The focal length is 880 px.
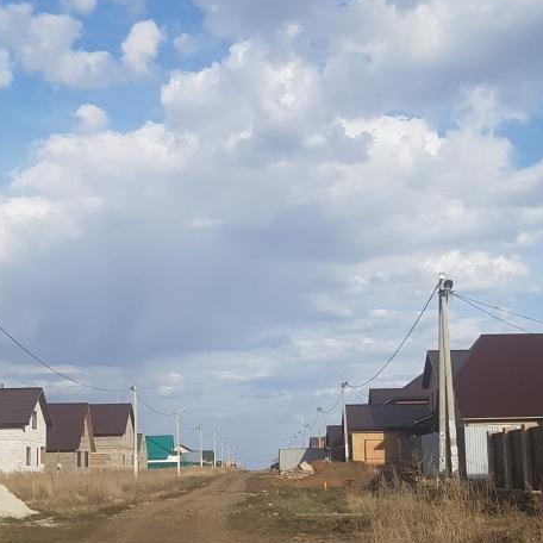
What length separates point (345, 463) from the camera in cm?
4797

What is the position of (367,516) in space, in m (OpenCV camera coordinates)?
(2.15, 5.50, 19.26)

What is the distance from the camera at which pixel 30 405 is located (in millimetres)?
52277

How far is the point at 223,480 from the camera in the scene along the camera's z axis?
57.3 metres

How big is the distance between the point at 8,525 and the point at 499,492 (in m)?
13.5

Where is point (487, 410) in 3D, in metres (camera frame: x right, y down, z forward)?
(8.97, 5.78, 35.90)

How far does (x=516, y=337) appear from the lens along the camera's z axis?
133 ft

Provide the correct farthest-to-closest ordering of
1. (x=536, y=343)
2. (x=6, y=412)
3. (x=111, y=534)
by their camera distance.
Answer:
1. (x=6, y=412)
2. (x=536, y=343)
3. (x=111, y=534)

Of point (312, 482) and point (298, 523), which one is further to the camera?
point (312, 482)

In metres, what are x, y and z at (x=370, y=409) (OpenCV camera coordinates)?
(7.33, 10.18, 63.85)

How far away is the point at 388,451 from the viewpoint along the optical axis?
55.5 m

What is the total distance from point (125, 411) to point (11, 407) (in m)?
24.0

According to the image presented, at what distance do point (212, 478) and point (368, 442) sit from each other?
42.8 ft

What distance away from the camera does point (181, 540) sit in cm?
1764

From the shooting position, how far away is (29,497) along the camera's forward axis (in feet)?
103

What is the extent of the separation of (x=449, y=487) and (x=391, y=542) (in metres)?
5.58

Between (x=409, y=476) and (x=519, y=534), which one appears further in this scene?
(x=409, y=476)

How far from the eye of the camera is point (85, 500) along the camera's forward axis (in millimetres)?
30011

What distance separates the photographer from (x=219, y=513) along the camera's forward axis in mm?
24429

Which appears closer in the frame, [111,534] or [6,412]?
[111,534]

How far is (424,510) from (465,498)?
260 cm

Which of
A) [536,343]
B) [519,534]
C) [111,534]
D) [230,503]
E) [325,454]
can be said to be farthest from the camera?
[325,454]

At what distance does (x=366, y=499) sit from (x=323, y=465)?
93.4 feet
